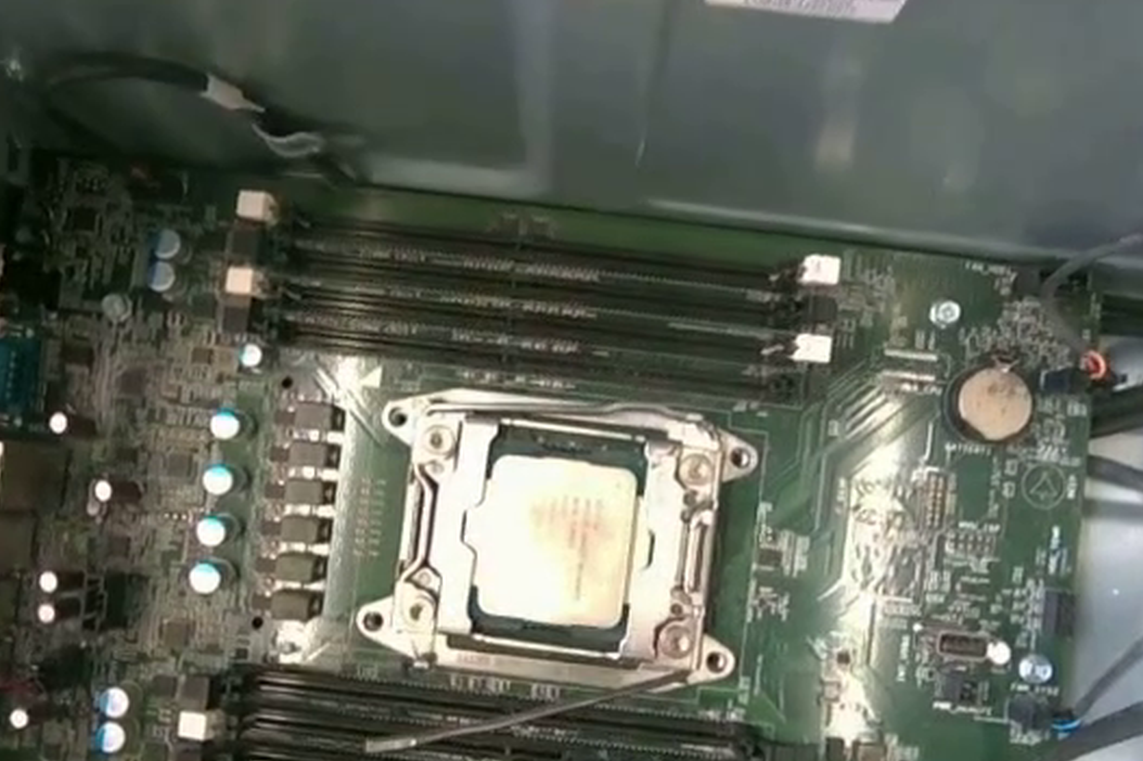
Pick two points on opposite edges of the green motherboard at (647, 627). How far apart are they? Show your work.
Actual span ≈ 27.1 cm
Edge pixels: (91, 574), (1061, 667)
Apparent span = √((1061 − 91)² + (667 − 574)²) = 974 px
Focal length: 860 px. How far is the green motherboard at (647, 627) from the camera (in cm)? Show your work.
Distance = focal length × actual span ÷ apparent span = 860 × 27.1 ÷ 974 = 23.9 cm
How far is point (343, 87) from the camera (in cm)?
19.3
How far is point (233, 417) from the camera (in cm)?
23.1
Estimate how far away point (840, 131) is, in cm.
17.9
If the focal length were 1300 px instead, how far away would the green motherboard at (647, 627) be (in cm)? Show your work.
Distance = focal length × actual span ÷ apparent span = 1300 × 27.1 ÷ 974 = 36.2 cm
